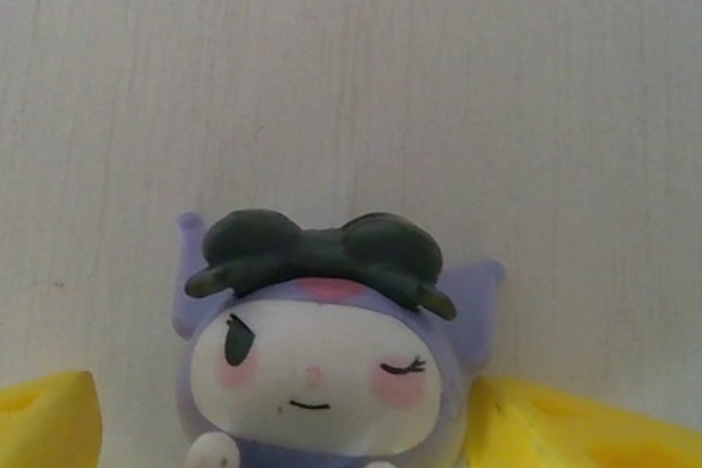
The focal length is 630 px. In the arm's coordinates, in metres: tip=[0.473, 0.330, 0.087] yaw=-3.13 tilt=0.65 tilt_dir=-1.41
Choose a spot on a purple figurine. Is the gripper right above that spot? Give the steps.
Purple figurine: at (338, 347)
Spot straight below the gripper: (283, 403)
Error right in the image: about 0.009 m
Error up in the image: about 0.010 m
Image right, in the arm's axes = (cos(yaw), sin(yaw)) = (cos(-3.13), sin(-3.13)) = (-1.000, -0.012)
Image up, in the arm's axes = (-sin(yaw), cos(yaw)) = (0.012, -1.000)
Move = error right * image right + error up * image up = 0.009 * (-1.000, -0.012) + 0.010 * (0.012, -1.000) = (-0.009, -0.010) m
Goal = tip + move = (0.473, 0.330) + (-0.009, -0.010) = (0.464, 0.320) m
Length of the move = sqrt((-0.009)^2 + (-0.010)^2) = 0.013 m
Lined up (within 0.02 m)? 0.013 < 0.02, so yes
